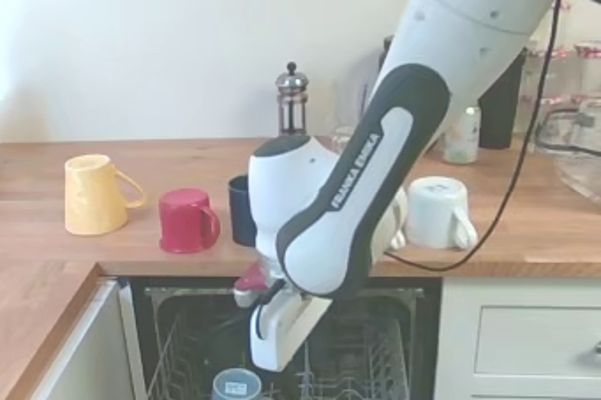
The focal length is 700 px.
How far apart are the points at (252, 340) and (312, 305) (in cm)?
10.9
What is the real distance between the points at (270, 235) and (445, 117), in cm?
26.6
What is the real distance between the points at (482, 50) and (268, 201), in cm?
28.6
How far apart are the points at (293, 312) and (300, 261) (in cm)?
16.6
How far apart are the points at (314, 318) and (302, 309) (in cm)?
4.0
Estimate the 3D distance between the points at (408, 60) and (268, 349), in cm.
37.3
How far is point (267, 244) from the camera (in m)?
0.826
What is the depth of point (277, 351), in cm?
82.0
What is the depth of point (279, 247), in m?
0.722
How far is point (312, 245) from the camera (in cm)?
68.6
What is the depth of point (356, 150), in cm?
63.8
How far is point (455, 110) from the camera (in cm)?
61.4
